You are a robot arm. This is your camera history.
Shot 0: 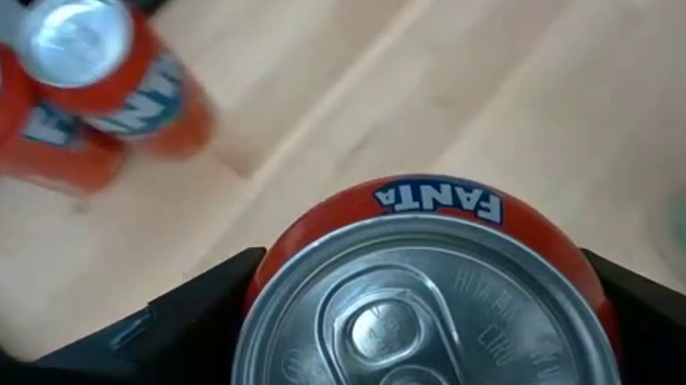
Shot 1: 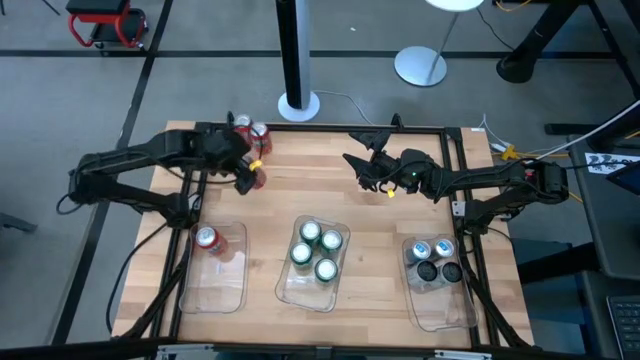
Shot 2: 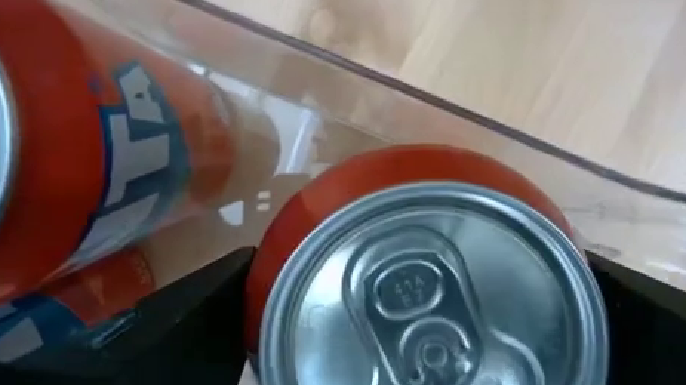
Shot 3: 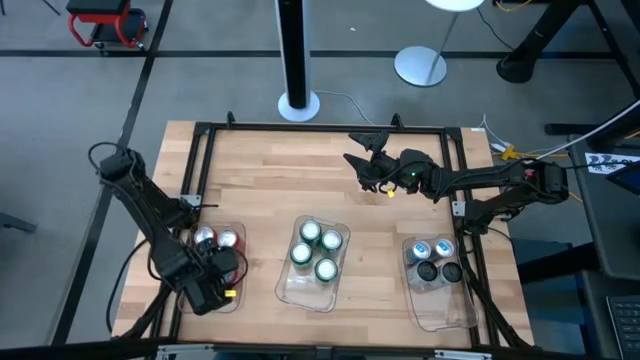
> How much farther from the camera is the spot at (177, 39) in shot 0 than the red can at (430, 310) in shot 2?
29.9cm
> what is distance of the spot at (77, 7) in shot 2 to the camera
19.7cm
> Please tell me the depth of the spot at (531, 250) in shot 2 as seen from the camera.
7.3cm
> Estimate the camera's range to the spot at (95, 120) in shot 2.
9.0cm
